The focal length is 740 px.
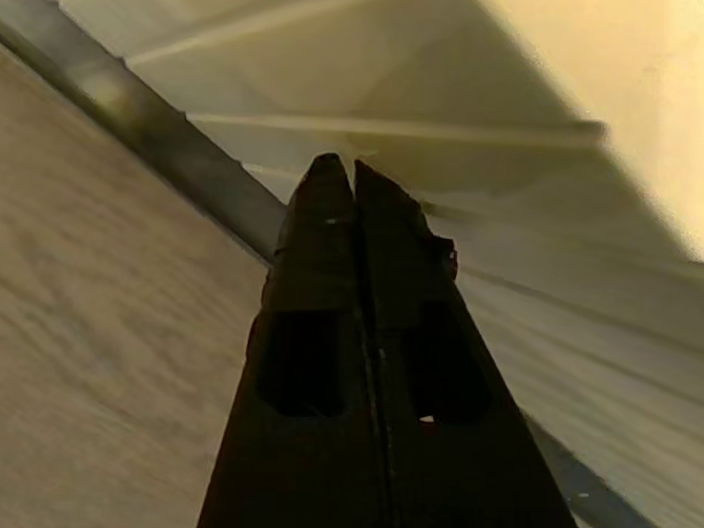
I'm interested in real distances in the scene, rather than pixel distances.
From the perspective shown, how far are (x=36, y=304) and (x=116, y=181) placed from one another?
92 mm

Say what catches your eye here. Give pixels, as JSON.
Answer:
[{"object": "dark handle strip", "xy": [141, 122]}]

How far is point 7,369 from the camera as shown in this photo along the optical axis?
444 millimetres

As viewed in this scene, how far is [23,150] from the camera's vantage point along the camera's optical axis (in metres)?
0.425

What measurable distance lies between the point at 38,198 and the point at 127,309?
9.2cm

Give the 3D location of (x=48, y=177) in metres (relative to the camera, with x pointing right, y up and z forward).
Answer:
(-0.188, 0.053, 0.435)

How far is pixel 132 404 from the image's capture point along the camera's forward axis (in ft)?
1.597

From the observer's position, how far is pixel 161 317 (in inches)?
19.11

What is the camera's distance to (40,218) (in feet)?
1.435

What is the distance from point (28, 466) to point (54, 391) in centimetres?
5.2

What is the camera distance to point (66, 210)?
44.4 centimetres

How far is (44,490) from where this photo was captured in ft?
1.538

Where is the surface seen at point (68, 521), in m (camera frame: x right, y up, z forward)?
(-0.191, -0.172, 0.480)

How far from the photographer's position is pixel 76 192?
444 mm
